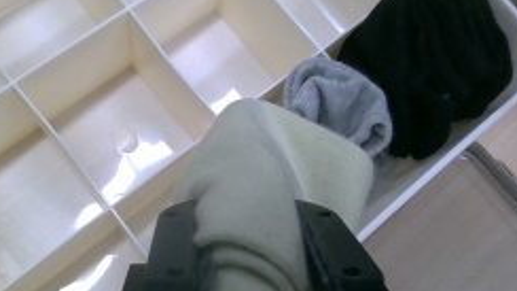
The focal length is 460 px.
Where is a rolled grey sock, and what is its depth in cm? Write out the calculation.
Position in the image: (340, 105)
Opposite edges: (292, 72), (393, 131)
Span in the image = √((393 - 292)² + (131 - 72)²) = 117 px
Physical span ≈ 4.8 cm
Distance = focal length · physical span / span in the image = 460 · 4.8 / 117 = 18.9 cm
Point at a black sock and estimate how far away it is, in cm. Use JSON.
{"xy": [429, 52], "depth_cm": 17.5}
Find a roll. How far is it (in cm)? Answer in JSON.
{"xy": [261, 243], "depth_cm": 8.9}
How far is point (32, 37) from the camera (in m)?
0.233
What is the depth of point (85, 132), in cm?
22.8
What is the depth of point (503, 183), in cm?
25.4
